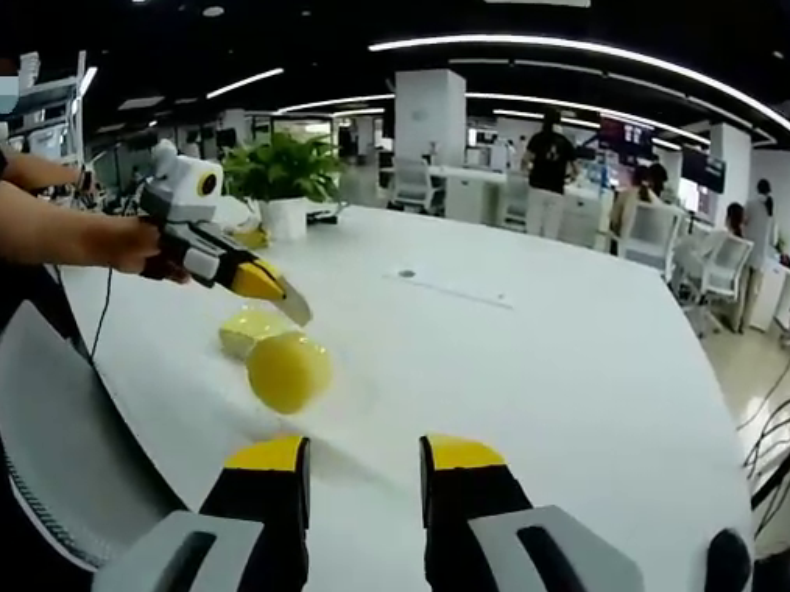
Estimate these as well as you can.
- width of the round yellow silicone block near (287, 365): 7 cm.
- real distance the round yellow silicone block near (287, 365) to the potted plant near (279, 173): 69 cm.
